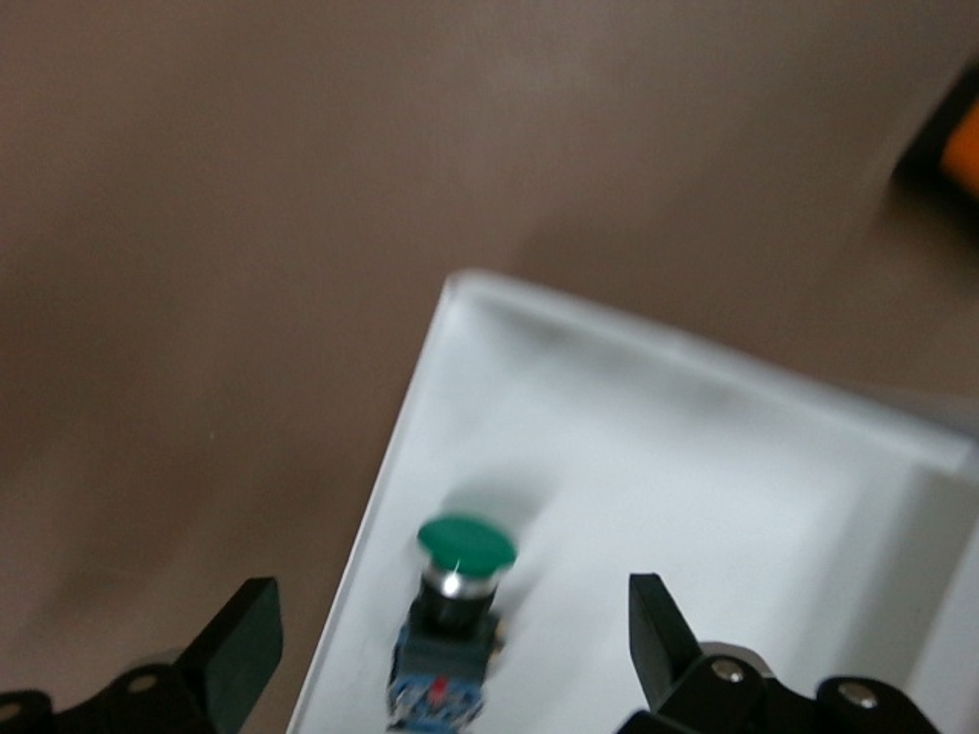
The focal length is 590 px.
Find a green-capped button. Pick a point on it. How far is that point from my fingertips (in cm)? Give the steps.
Where the fingertips would meet: at (454, 585), depth ≈ 16.4 cm
Green-capped button: at (467, 546), depth ≈ 28.3 cm
Forward = object depth - fingertip depth = 28.3 - 16.4 = 11.9 cm
Right of the fingertips ≈ -0.1 cm
Down from the fingertips ≈ 2.5 cm
Distance = sqrt(forward^2 + right^2 + down^2) = sqrt(11.9^2 + (-0.1)^2 + 2.5^2) = 12.2 cm
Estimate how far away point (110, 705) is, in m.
0.098
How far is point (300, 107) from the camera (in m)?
0.296
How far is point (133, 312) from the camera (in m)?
0.301
